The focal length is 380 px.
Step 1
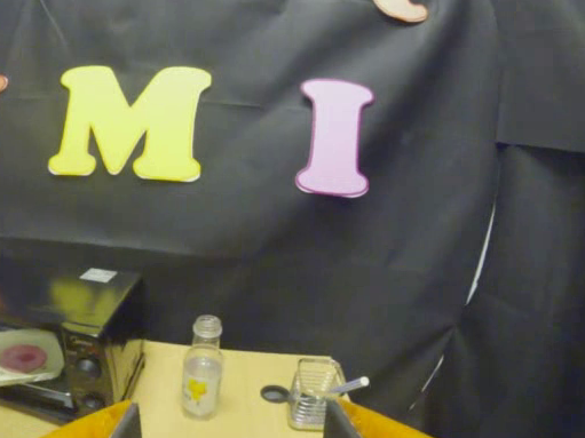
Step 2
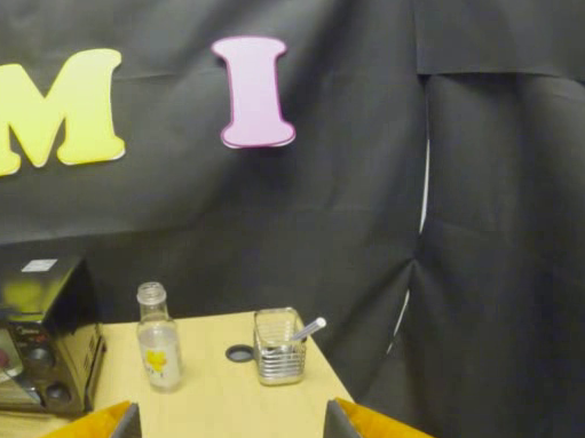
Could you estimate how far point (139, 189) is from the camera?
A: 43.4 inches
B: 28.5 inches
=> B
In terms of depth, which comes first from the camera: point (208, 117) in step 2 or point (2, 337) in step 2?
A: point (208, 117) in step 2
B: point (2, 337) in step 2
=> B
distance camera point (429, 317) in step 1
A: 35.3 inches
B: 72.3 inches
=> A
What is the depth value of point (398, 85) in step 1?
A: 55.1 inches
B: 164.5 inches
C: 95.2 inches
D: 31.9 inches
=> D
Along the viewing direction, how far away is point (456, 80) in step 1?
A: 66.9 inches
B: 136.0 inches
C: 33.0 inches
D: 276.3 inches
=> C
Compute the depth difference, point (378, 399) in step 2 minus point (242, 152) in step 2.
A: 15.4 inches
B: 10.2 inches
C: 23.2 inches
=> B
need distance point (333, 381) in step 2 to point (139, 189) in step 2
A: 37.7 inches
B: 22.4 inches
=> B
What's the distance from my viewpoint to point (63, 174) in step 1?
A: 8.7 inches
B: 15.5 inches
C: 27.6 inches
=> C
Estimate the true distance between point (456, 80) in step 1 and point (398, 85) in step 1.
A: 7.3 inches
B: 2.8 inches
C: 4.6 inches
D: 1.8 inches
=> A
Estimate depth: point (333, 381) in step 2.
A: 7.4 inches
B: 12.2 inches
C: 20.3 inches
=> C
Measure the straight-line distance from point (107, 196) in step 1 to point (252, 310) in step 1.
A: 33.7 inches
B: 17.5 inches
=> B
